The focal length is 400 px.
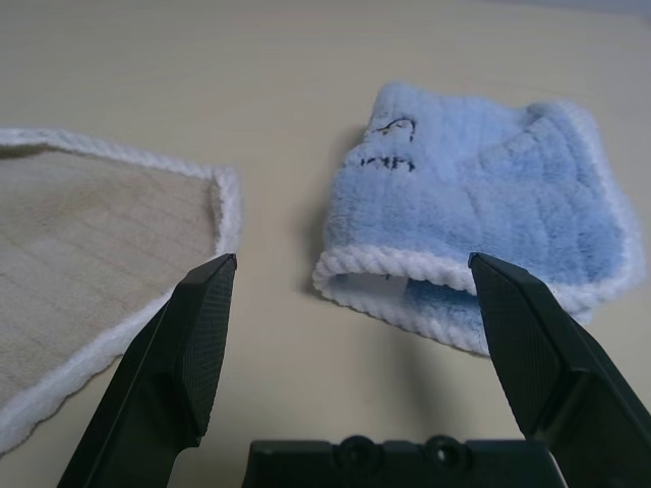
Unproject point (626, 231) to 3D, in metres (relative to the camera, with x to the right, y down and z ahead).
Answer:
(0.120, -0.005, 0.156)

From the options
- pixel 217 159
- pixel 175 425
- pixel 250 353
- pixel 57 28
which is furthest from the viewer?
pixel 57 28

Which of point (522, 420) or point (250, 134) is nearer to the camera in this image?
point (522, 420)

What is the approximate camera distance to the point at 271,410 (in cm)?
14.0

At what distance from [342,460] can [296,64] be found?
353 mm

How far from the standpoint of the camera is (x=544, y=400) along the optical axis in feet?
0.269

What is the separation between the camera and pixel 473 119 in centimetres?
22.3

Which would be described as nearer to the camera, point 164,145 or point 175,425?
point 175,425

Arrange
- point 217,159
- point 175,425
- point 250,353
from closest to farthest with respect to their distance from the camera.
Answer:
point 175,425 < point 250,353 < point 217,159

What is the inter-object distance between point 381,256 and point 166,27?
0.381 m

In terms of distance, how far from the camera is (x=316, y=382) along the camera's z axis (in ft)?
0.489

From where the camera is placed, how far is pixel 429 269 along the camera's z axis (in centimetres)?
14.5

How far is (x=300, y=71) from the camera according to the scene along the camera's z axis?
1.138 ft

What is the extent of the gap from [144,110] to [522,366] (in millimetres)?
287

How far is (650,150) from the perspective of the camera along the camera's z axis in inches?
11.08

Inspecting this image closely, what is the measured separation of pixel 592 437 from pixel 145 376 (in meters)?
0.085

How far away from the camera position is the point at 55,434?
130mm

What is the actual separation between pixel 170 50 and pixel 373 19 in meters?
0.232

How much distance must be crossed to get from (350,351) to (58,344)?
10.9 centimetres

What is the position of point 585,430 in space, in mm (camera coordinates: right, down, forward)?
(51, 36, 76)

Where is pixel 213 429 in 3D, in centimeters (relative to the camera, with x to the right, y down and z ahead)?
(-3.6, 6.3, 13.5)

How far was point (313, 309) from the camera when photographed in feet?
0.568

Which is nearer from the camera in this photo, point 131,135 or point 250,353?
point 250,353
